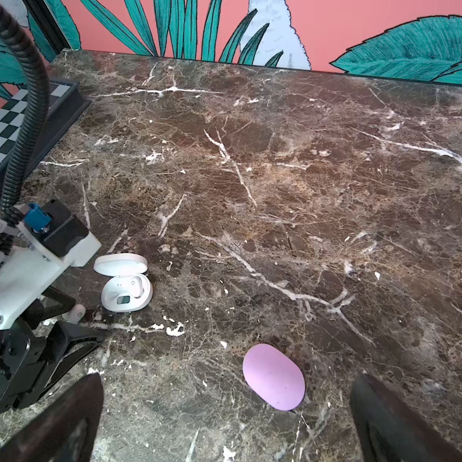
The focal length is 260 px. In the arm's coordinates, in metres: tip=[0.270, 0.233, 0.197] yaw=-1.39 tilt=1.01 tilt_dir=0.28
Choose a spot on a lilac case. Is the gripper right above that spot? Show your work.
Lilac case: pixel (272, 375)
Going straight down, the gripper lands at: (252, 399)
Error right in the image ≈ 0.020 m
Error up in the image ≈ 0.018 m
Image right, in the arm's axes = (cos(yaw), sin(yaw)) = (cos(-1.39), sin(-1.39)) = (0.180, -0.984)
Image up, in the arm's axes = (-sin(yaw), cos(yaw)) = (0.984, 0.180)
Move = error right × image right + error up × image up = 0.020 × (0.180, -0.984) + 0.018 × (0.984, 0.180) = (0.021, -0.016) m
New position = tip + move = (0.270, 0.233) + (0.021, -0.016) = (0.291, 0.217) m
Distance to move = √(0.021² + (-0.016)²) = 0.026 m
Lined up (within 0.02 m)? 0.026 ≥ 0.02, so no
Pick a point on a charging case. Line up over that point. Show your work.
Charging case: pixel (126, 266)
Going straight down, the gripper lands at: (252, 399)
Error right in the image ≈ -0.135 m
Error up in the image ≈ 0.125 m
Image right, in the arm's axes = (cos(yaw), sin(yaw)) = (cos(-1.39), sin(-1.39)) = (0.180, -0.984)
Image up, in the arm's axes = (-sin(yaw), cos(yaw)) = (0.984, 0.180)
Move = error right × image right + error up × image up = -0.135 × (0.180, -0.984) + 0.125 × (0.984, 0.180) = (0.099, 0.155) m
New position = tip + move = (0.270, 0.233) + (0.099, 0.155) = (0.369, 0.388) m
Distance to move = √(0.099² + 0.155²) = 0.184 m
Lined up before the move (within 0.02 m)? 0.184 ≥ 0.02, so no
